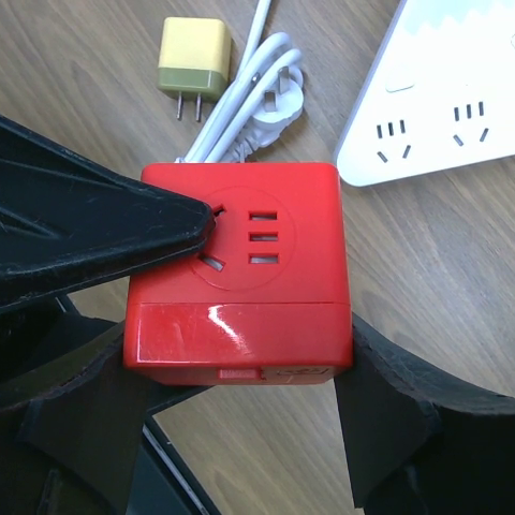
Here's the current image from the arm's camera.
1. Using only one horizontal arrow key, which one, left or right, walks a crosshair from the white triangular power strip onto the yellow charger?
Left.
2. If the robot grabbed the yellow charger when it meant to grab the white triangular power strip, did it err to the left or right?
Left.
